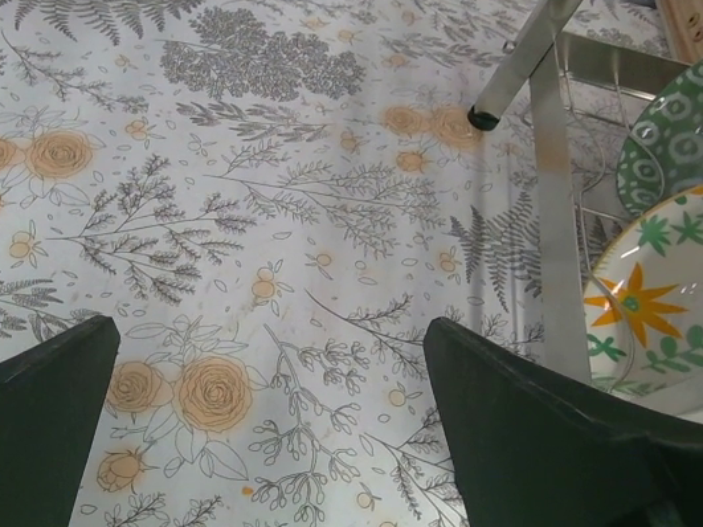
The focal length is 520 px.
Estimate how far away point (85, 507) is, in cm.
22.7
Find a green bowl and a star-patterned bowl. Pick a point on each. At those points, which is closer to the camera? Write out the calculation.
Green bowl: at (669, 129), depth ≈ 32.0 cm
Star-patterned bowl: at (645, 334), depth ≈ 25.5 cm
Comparison: 25.5 < 32.0
Closer to the camera: star-patterned bowl
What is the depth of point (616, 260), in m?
0.263
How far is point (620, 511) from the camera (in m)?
0.067
